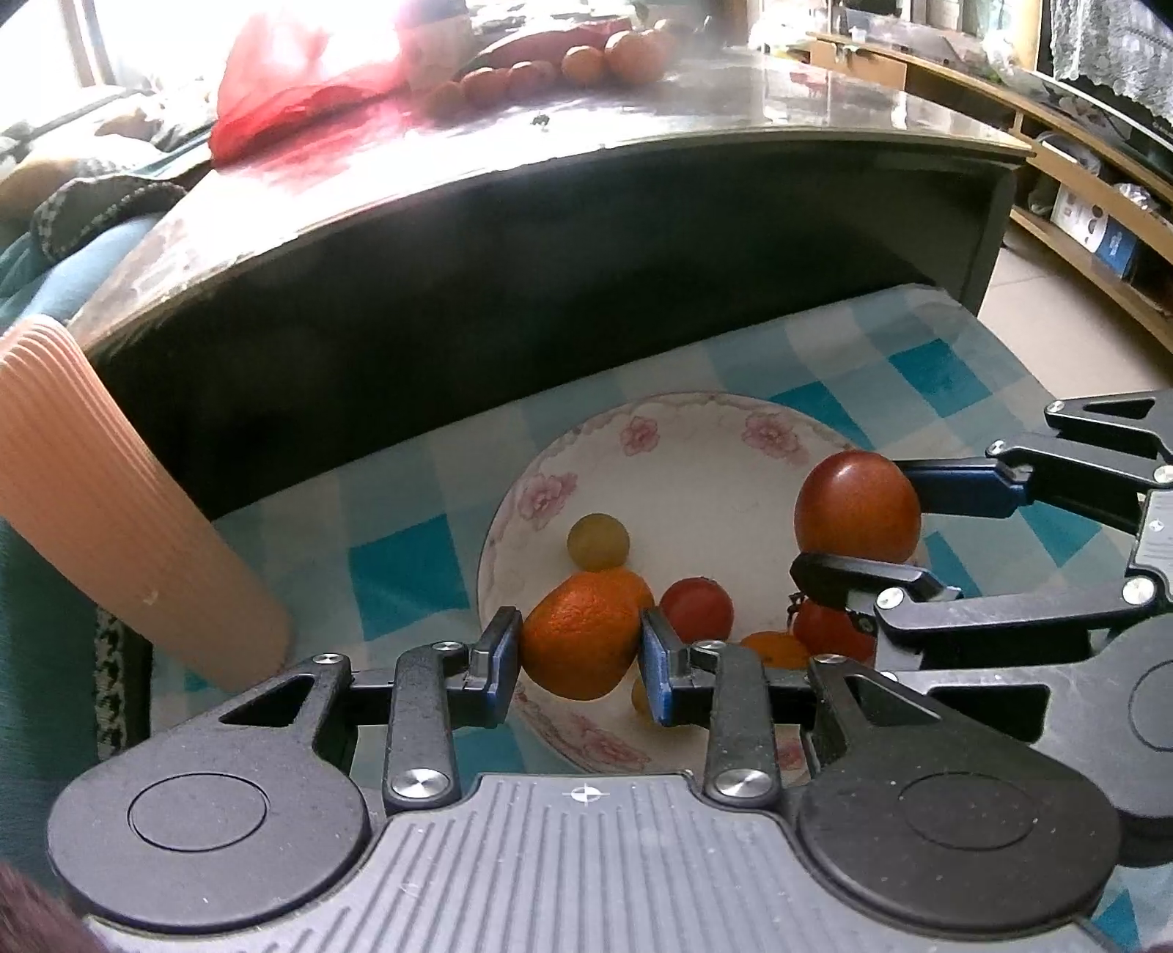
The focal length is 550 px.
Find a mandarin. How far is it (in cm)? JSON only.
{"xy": [582, 634], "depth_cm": 13.6}
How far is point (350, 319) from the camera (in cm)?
22.3
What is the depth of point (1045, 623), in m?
0.08
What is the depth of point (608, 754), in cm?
17.1
